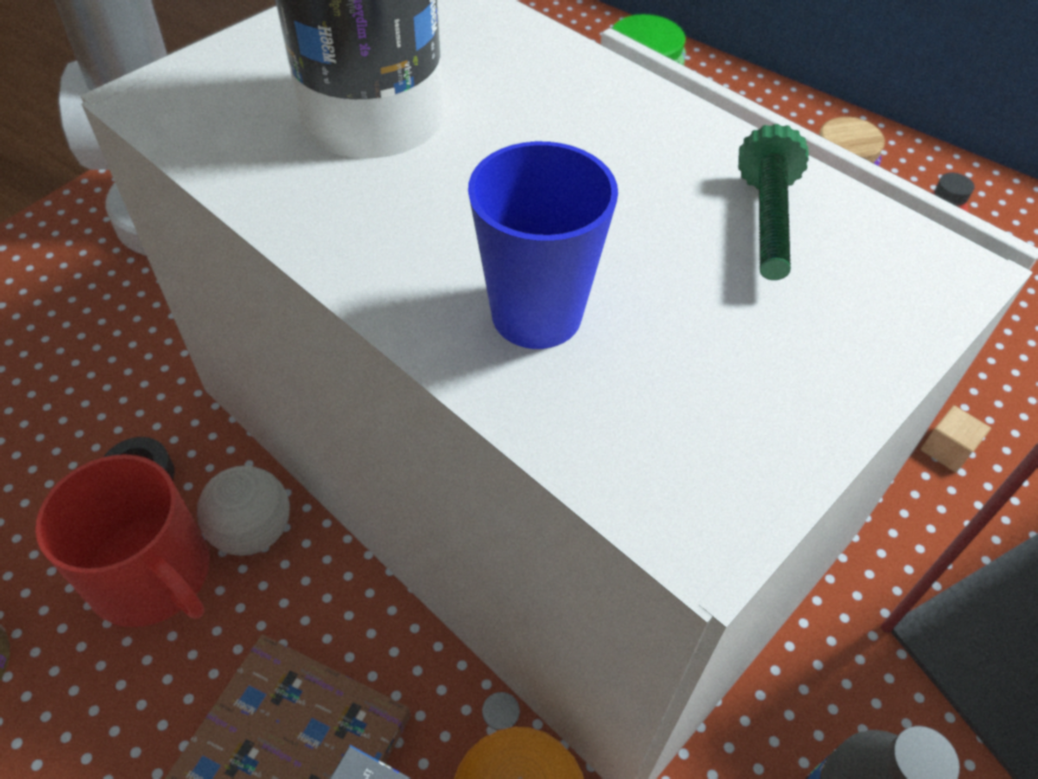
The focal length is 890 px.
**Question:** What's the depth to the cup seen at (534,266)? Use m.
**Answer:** 0.381m.

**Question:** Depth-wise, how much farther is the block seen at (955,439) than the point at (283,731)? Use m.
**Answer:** 0.134m.

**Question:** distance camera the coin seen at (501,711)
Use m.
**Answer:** 0.617m.

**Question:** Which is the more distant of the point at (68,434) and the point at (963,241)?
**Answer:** The point at (68,434).

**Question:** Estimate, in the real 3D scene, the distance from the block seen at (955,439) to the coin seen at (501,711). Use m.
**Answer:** 0.424m.

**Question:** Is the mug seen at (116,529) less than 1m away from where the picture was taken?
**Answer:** Yes.

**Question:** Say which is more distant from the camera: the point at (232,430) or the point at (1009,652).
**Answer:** The point at (232,430).

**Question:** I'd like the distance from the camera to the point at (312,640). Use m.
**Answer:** 0.647m.

